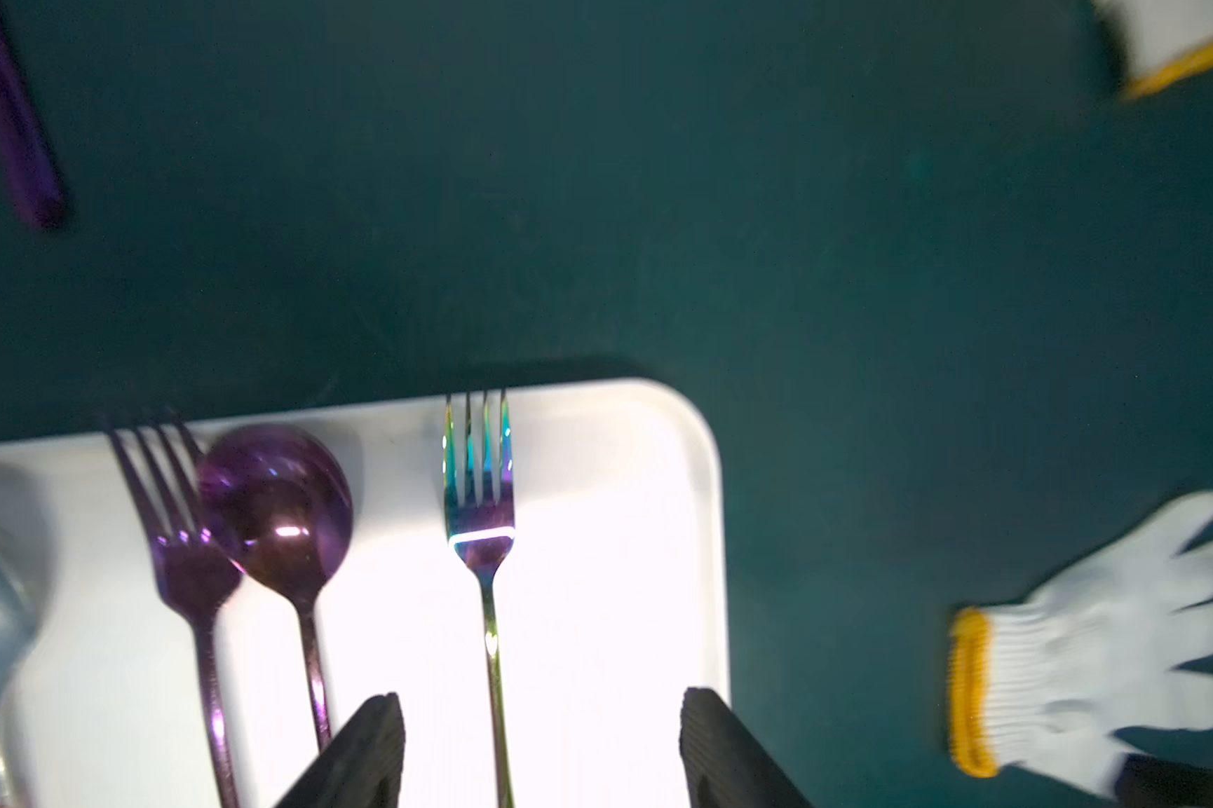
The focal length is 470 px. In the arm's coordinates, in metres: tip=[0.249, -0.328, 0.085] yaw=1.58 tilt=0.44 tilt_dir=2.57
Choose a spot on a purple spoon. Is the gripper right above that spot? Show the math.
Purple spoon: pixel (280, 506)
Where the gripper would land: (496, 542)
Gap right in the picture: about -0.063 m
Gap up in the picture: about 0.020 m
Picture right, in the arm's axes = (cos(yaw), sin(yaw)) = (cos(1.58), sin(1.58)) = (-0.009, 1.000)
Picture up, in the arm's axes = (-sin(yaw), cos(yaw)) = (-1.000, -0.009)
Move = gap right * picture right + gap up * picture up = -0.063 * (-0.009, 1.000) + 0.020 * (-1.000, -0.009) = (-0.019, -0.063) m
New position = tip + move = (0.249, -0.328) + (-0.019, -0.063) = (0.230, -0.391) m
Distance to move = sqrt((-0.019)^2 + (-0.063)^2) = 0.066 m
Lined up (within 0.02 m)? 0.066 >= 0.02, so no
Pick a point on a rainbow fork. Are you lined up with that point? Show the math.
Rainbow fork: pixel (479, 500)
Where the gripper would land: (496, 542)
Gap right in the picture: about -0.005 m
Gap up in the picture: about 0.014 m
Picture right, in the arm's axes = (cos(yaw), sin(yaw)) = (cos(1.58), sin(1.58)) = (-0.009, 1.000)
Picture up, in the arm's axes = (-sin(yaw), cos(yaw)) = (-1.000, -0.009)
Move = gap right * picture right + gap up * picture up = -0.005 * (-0.009, 1.000) + 0.014 * (-1.000, -0.009) = (-0.014, -0.005) m
New position = tip + move = (0.249, -0.328) + (-0.014, -0.005) = (0.235, -0.333) m
Distance to move = sqrt((-0.014)^2 + (-0.005)^2) = 0.015 m
Lined up (within 0.02 m)? 0.015 < 0.02, so yes
